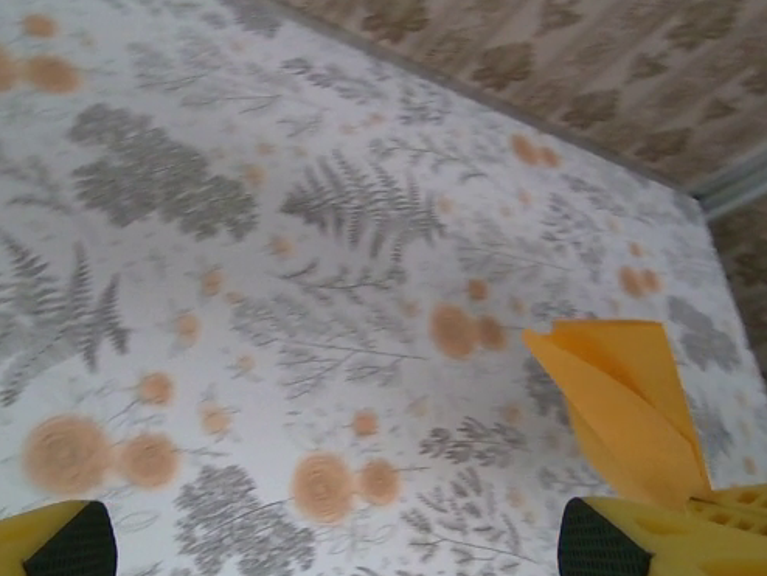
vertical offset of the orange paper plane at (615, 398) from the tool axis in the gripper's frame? 11.1 centimeters down
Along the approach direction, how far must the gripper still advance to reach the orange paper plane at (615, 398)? 19.6 centimeters
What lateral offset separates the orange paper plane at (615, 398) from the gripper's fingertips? 15.1 centimeters to the right
